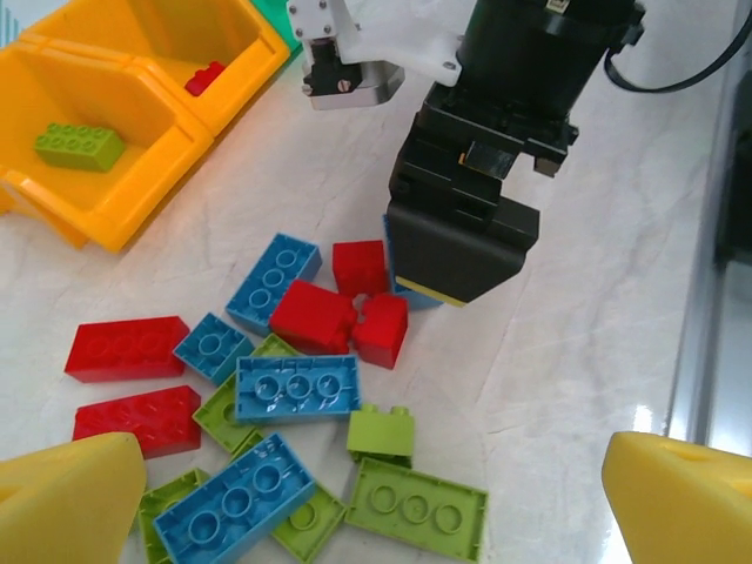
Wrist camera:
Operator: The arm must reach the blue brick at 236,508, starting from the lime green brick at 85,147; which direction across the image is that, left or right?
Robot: right
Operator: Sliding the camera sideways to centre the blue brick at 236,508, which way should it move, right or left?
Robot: left
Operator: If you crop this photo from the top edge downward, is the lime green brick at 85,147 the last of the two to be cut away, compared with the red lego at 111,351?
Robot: no
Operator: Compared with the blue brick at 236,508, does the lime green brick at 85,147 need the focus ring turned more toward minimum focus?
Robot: no
